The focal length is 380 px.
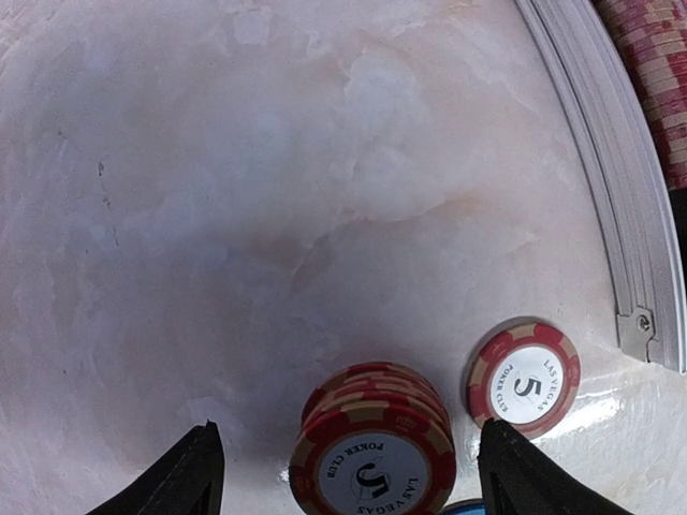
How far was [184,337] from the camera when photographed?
0.360 feet

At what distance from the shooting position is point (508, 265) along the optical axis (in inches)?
4.24

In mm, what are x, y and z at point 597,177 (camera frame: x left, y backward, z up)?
(-80, -101, 26)

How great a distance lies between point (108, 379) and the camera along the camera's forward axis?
11.0 centimetres

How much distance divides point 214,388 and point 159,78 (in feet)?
0.346

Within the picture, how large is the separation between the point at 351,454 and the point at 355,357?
0.112ft

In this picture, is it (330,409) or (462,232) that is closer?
(330,409)

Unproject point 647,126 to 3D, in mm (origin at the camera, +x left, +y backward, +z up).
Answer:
(-80, -74, 35)

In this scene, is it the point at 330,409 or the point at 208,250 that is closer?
the point at 330,409

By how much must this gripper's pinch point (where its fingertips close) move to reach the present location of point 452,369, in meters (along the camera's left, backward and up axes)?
(-0.031, -0.014, 0.017)

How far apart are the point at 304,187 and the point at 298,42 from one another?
1.95 inches

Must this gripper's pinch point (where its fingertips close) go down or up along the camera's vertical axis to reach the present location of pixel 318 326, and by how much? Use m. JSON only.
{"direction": "up", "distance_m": 0.031}

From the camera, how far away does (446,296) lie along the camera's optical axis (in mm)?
108

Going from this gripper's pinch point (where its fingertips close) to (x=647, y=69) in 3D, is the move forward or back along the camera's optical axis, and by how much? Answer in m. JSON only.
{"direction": "back", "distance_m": 0.021}

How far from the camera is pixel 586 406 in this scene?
0.350ft

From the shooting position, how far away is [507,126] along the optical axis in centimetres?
10.8

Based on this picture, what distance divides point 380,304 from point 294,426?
0.047m

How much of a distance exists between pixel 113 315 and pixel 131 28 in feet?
0.353

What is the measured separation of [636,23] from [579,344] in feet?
0.337

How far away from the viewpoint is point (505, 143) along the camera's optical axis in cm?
10.8

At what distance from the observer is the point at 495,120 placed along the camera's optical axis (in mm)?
108

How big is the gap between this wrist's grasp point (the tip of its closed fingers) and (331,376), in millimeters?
22

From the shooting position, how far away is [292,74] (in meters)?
0.109

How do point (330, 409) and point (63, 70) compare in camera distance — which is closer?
point (330, 409)

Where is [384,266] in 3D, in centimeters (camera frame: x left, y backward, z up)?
(-1.1, -10.8, -0.2)
